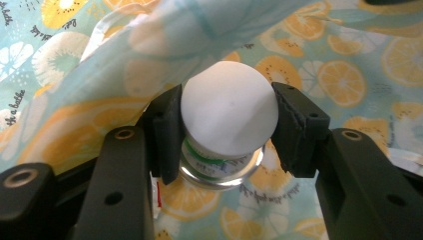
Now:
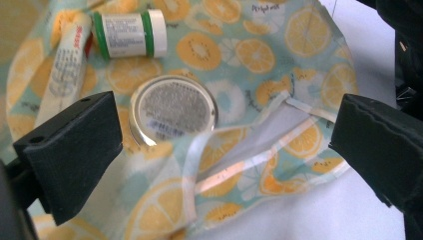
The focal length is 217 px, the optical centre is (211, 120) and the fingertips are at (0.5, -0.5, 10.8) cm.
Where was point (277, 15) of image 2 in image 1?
[376, 32]
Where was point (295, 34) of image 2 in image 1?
[400, 57]
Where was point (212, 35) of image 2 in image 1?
[292, 58]
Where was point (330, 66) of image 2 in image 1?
out of view
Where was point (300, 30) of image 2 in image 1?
[409, 53]
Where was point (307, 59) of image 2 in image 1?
[412, 90]
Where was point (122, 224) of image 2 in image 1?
out of view
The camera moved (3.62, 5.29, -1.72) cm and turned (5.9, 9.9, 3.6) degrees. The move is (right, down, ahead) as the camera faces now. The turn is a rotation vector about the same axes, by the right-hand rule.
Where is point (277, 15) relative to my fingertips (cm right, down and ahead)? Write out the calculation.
Match in image 1: (376, 32)
Lens distortion: small
Corrected for the turn = (376, 32) rotated by (-5.9, -9.9, -3.6) degrees = (315, 57)
Shift in y = 57 - 15 = 42 px
Pixels from centre = 57 - 120 = -63 px
Depth = (focal length · move down - pixels from centre · move ahead) / shift = (217 · 5.29 - (-63) · (-1.72)) / 42 = (1147.93 - 108.36) / 42 = 1039.57 / 42 = 24.8 cm
Right of the camera = (x - centre x) · depth / focal length = (277 - 211) · 24.8 / 217 = 7.5 cm
Down from the camera = (y - centre y) · depth / focal length = (15 - 120) · 24.8 / 217 = -12.0 cm
Offset = (right, down, depth) - fingertips = (7.5, -12.0, 24.8) - (0.5, -0.5, 10.8) = (7.0, -11.5, 14.0) cm
Between the fingers? no
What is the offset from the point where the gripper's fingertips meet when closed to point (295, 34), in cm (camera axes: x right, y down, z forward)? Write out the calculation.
Match in image 1: (400, 57)
Lens distortion: small
Corrected for the turn = (400, 57) rotated by (-5.9, -9.9, -3.6) degrees = (336, 78)
Shift in y = 78 - 34 = 44 px
Pixels from centre = 78 - 120 = -42 px
Depth = (focal length · move down - pixels from centre · move ahead) / shift = (217 · 5.29 - (-42) · (-1.72)) / 44 = (1147.93 - 72.24) / 44 = 1075.69 / 44 = 24.4 cm
Right of the camera = (x - centre x) · depth / focal length = (295 - 211) · 24.4 / 217 = 9.4 cm
Down from the camera = (y - centre y) · depth / focal length = (34 - 120) · 24.4 / 217 = -9.7 cm
Offset = (right, down, depth) - fingertips = (9.4, -9.7, 24.4) - (0.5, -0.5, 10.8) = (8.9, -9.2, 13.6) cm
Between the fingers? no
